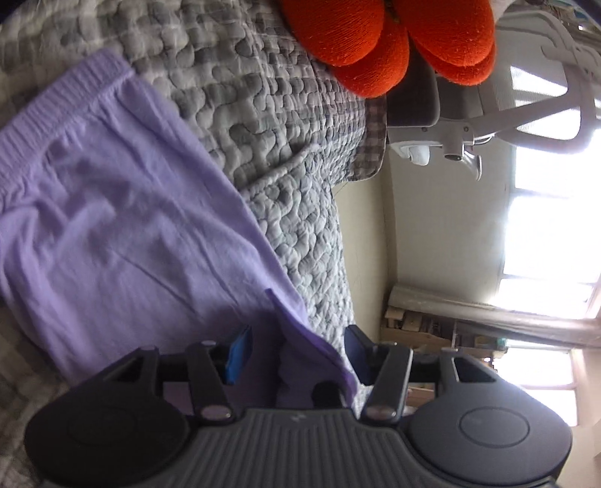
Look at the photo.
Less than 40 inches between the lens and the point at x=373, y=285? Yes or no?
no
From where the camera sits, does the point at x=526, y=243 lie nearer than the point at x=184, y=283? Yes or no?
no
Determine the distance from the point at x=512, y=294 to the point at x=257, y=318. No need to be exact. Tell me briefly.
Looks like 107 inches.
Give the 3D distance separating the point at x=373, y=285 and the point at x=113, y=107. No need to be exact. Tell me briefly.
About 84 inches apart.
